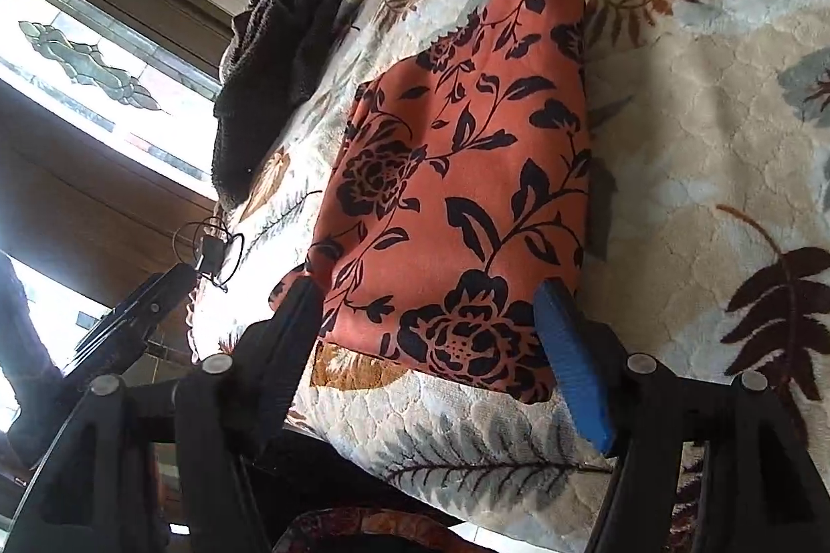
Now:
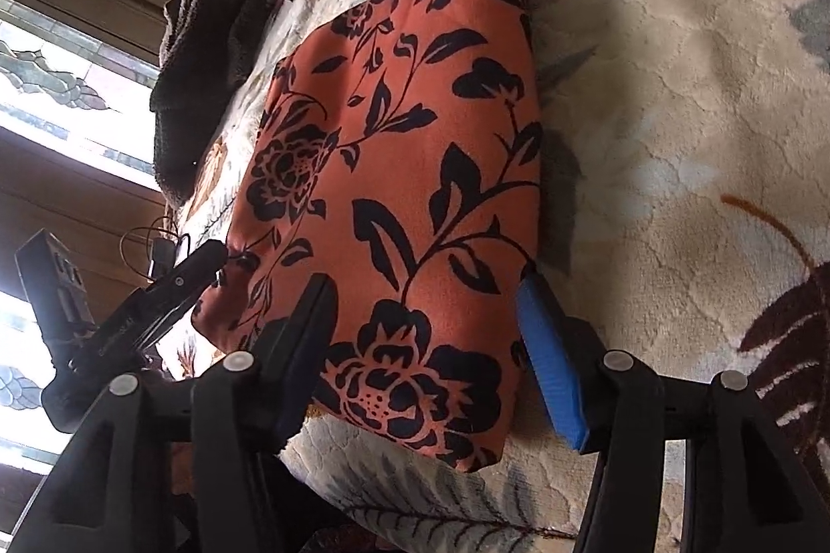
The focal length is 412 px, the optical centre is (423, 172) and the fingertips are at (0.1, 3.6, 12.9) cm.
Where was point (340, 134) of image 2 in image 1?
[427, 149]
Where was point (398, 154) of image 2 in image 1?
[485, 165]
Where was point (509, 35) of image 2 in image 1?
[570, 83]
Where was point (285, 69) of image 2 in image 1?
[372, 92]
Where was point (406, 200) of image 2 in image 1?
[493, 198]
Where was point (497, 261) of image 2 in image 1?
[559, 242]
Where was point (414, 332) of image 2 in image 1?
[492, 295]
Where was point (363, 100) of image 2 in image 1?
[447, 124]
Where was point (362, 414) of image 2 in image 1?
[447, 359]
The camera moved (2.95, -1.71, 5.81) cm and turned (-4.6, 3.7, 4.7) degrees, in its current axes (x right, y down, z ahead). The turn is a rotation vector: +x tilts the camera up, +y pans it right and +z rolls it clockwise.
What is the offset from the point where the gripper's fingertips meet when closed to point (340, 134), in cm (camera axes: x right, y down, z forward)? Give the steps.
Match in image 1: (427, 149)
Lens distortion: small
Without the rotation = (427, 149) rotated by (4.6, -3.7, -4.7) degrees = (397, 116)
Disparity in x = 397 - 340 = 57 px
Pixels from centre = 397 - 423 = -26 px
Depth = (focal length * move right - pixels from centre * move ahead) / disparity = (412 * 2.95 - (-26) * 5.81) / 57 = (1215.4 - (-151.06)) / 57 = 1366.46 / 57 = 24.0 cm
Right of the camera = (x - centre x) * depth / focal length = (340 - 423) * 24.0 / 412 = -4.8 cm
Down from the camera = (y - centre y) * depth / focal length = (134 - 172) * 24.0 / 412 = -2.2 cm
From the fingertips = (right, down, depth) - fingertips = (-4.8, -2.2, 24.0) - (0.1, 3.6, 12.9) = (-4.9, -5.8, 11.1) cm
Between the fingers? no
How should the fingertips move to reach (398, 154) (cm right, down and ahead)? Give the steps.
Match in image 1: (485, 165)
Lens distortion: small
Without the rotation = (485, 165) rotated by (4.6, -3.7, -4.7) degrees = (456, 128)
Disparity in x = 456 - 398 = 58 px
Pixels from centre = 456 - 423 = 33 px
Depth = (focal length * move right - pixels from centre * move ahead) / disparity = (412 * 2.95 - 33 * 5.81) / 58 = (1215.4 - 191.73) / 58 = 1023.67 / 58 = 17.6 cm
Right of the camera = (x - centre x) * depth / focal length = (398 - 423) * 17.6 / 412 = -1.1 cm
Down from the camera = (y - centre y) * depth / focal length = (154 - 172) * 17.6 / 412 = -0.8 cm
From the fingertips = (right, down, depth) - fingertips = (-1.1, -0.8, 17.6) - (0.1, 3.6, 12.9) = (-1.2, -4.4, 4.7) cm
Between the fingers? no
